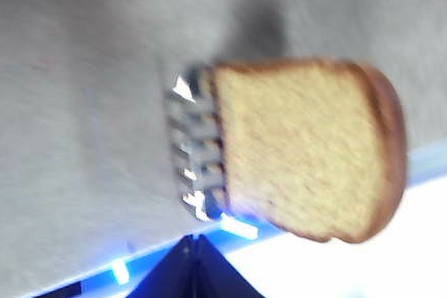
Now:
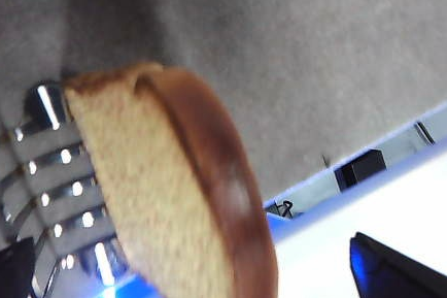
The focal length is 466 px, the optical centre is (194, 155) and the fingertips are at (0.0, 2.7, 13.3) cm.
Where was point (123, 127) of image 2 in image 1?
[295, 95]
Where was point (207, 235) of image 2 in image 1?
[369, 164]
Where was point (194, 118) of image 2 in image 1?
[383, 88]
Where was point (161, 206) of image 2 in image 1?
[317, 150]
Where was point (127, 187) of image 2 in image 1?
[273, 140]
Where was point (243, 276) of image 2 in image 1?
[391, 188]
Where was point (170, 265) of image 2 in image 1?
[304, 195]
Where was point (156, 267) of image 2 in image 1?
[280, 201]
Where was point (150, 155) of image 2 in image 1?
[325, 113]
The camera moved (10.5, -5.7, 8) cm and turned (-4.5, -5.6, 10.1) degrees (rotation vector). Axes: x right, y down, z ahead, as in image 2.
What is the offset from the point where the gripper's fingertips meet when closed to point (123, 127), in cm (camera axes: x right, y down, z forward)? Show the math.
Match in image 1: (295, 95)
Lens distortion: small
Without the rotation = (295, 95) rotated by (4.5, 5.6, -10.1) degrees = (330, 34)
Disparity in x = 330 - 123 = 207 px
Pixels from centre = 330 - 194 = 136 px
Depth = (focal length * move right - pixels from centre * move ahead) / disparity = (466 * 10.5 - 136 * 8) / 207 = (4893 - 1088) / 207 = 3805 / 207 = 18.4 cm
Right of the camera = (x - centre x) * depth / focal length = (123 - 194) * 18.4 / 466 = -2.8 cm
Down from the camera = (y - centre y) * depth / focal length = (127 - 155) * 18.4 / 466 = -1.1 cm
Offset = (right, down, depth) - fingertips = (-2.8, -1.1, 18.4) - (0.0, 2.7, 13.3) = (-2.8, -3.8, 5.1) cm
Would closing now pinch that exact spot? no
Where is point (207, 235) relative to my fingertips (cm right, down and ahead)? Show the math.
Match in image 1: (369, 164)
Lens distortion: small
Without the rotation = (369, 164) rotated by (4.5, 5.6, -10.1) degrees = (419, 91)
Disparity in x = 419 - 207 = 212 px
Pixels from centre = 419 - 194 = 225 px
Depth = (focal length * move right - pixels from centre * move ahead) / disparity = (466 * 10.5 - 225 * 8) / 212 = (4893 - 1800) / 212 = 3093 / 212 = 14.6 cm
Right of the camera = (x - centre x) * depth / focal length = (207 - 194) * 14.6 / 466 = 0.4 cm
Down from the camera = (y - centre y) * depth / focal length = (235 - 155) * 14.6 / 466 = 2.5 cm
Offset = (right, down, depth) - fingertips = (0.4, 2.5, 14.6) - (0.0, 2.7, 13.3) = (0.4, -0.2, 1.3) cm
Would closing now pinch that exact spot? maybe
